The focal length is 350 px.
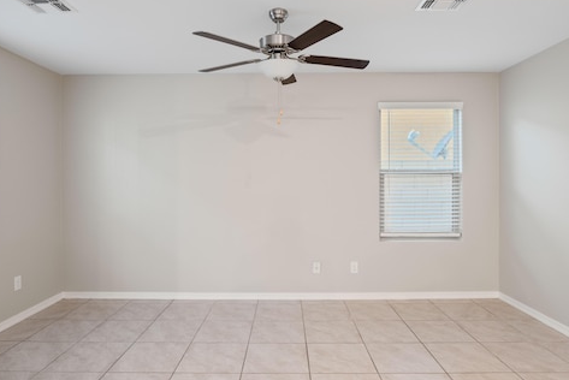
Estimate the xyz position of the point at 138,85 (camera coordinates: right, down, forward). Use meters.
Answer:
(-1.71, -1.23, 4.15)

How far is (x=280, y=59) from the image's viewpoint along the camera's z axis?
245 cm

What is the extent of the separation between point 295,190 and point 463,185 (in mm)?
1983

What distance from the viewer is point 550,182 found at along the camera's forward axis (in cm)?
333

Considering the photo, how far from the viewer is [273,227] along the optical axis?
4129 millimetres

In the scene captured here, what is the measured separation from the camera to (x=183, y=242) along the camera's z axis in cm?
414

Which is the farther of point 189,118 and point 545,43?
point 189,118

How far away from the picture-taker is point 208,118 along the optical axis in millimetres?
4129

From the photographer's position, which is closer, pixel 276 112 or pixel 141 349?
pixel 141 349

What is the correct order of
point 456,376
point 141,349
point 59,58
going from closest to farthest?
point 456,376, point 141,349, point 59,58

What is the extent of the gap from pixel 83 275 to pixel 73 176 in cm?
119

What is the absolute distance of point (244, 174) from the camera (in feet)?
13.6

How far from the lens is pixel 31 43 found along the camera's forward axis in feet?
10.5

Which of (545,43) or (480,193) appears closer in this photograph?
(545,43)

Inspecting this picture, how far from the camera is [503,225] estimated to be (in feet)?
13.2

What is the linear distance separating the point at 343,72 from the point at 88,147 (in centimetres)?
313

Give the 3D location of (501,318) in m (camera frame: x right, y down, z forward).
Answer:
(2.19, 1.29, 3.53)

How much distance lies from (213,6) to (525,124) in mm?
3318

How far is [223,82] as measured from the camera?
4.11m

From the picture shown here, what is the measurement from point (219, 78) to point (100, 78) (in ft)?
4.62

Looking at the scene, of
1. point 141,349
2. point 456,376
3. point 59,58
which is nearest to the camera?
point 456,376

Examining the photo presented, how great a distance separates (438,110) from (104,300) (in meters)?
4.51

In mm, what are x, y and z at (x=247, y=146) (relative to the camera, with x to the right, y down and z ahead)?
(-436, -518, 4118)
